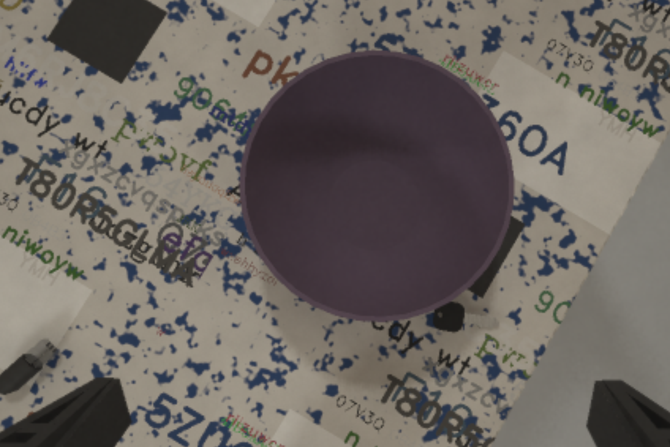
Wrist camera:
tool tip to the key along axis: 21 cm
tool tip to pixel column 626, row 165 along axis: 27 cm
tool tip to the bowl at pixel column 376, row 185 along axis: 24 cm
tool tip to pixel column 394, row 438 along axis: 17 cm
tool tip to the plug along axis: 16 cm
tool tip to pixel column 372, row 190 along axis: 24 cm
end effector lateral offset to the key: Right by 5 cm
